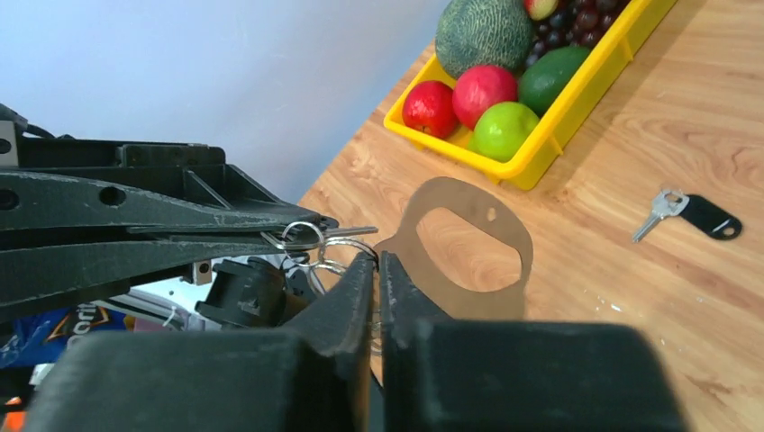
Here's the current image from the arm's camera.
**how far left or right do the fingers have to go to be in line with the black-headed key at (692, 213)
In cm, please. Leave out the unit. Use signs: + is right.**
25.6

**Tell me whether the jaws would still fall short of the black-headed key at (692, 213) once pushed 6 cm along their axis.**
Yes

